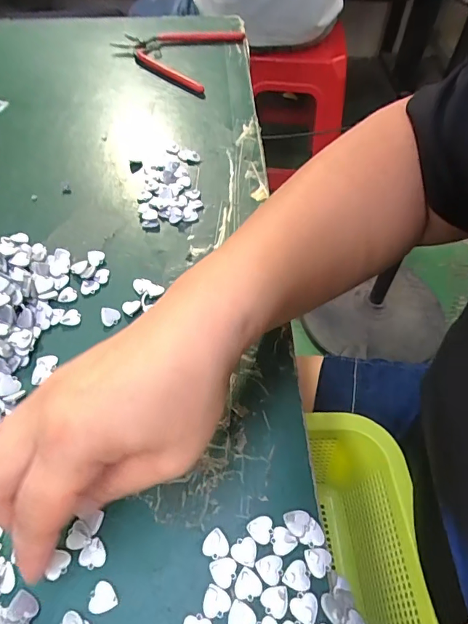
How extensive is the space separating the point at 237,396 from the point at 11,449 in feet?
0.398

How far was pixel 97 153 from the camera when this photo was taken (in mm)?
389

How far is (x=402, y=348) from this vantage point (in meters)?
1.094

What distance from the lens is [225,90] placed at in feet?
1.474

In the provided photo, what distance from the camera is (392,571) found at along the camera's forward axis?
28.0 centimetres

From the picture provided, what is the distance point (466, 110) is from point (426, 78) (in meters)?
2.179

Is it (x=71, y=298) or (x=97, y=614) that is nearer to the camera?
(x=97, y=614)

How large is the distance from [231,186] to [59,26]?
0.367 metres

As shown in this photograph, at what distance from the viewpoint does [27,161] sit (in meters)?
0.382

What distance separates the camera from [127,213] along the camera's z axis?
340 millimetres

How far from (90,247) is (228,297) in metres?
0.169

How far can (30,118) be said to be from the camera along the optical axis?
0.414 metres

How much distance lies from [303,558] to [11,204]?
321mm

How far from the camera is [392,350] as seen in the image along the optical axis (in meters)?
1.096

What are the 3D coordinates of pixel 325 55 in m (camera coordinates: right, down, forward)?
(0.213, -0.599, 1.028)

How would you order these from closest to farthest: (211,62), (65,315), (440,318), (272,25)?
(65,315) < (211,62) < (272,25) < (440,318)

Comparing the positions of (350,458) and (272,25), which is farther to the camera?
(272,25)

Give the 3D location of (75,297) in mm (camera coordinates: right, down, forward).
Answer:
(-106, -10, 294)

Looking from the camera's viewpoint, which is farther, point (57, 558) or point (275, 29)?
point (275, 29)

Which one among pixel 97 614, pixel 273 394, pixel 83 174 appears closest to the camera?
pixel 97 614

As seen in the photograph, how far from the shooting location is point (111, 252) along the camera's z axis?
1.040 feet

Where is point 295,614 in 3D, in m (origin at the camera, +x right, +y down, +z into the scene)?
(0.027, 0.133, 0.192)

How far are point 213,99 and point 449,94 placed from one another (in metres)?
0.261
